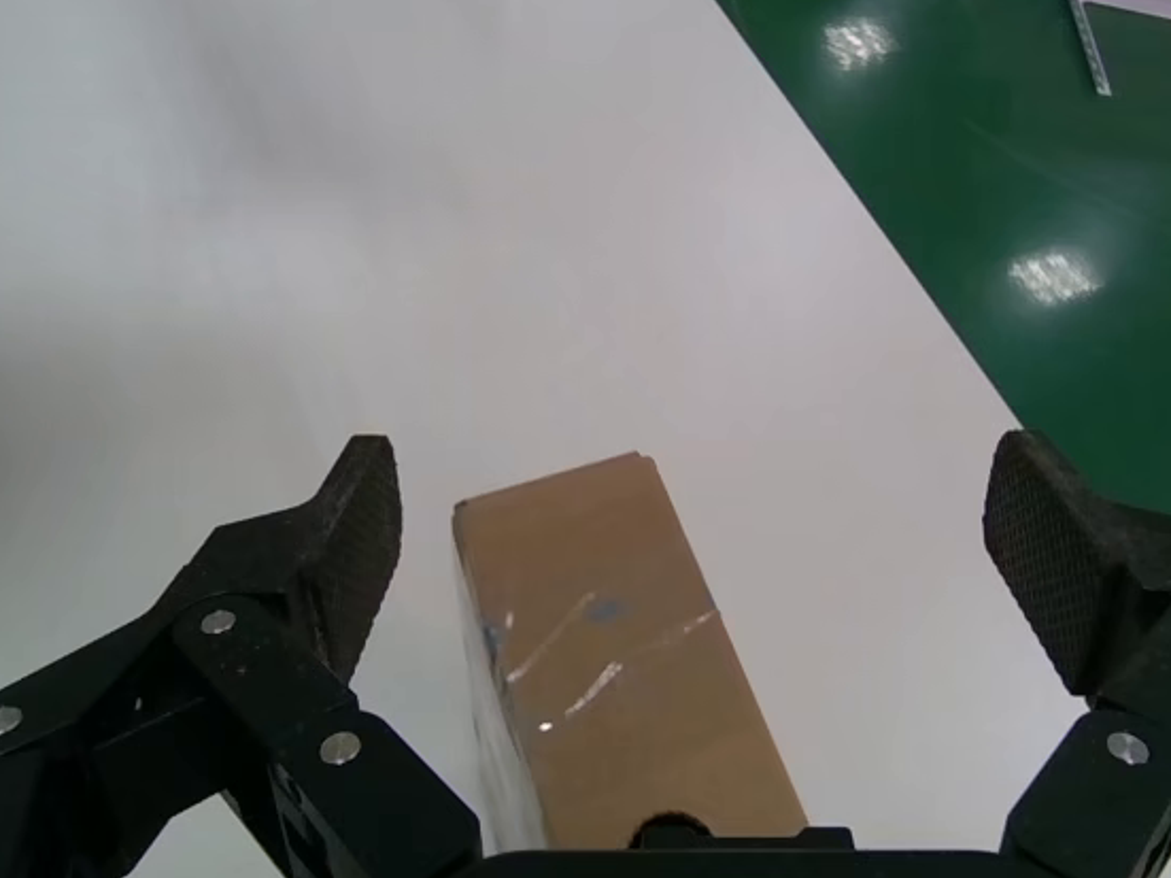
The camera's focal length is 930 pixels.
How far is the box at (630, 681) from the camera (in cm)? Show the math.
True size ≈ 7.9 cm
Opposite edges: (601, 461), (649, 815)
Apparent size = √((649 - 601)² + (815 - 461)²) = 357 px
Distance from the camera = focal length · true size / apparent size = 930 · 7.9 / 357 = 20.6 cm
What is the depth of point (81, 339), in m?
0.517
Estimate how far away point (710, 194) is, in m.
0.629
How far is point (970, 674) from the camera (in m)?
0.458
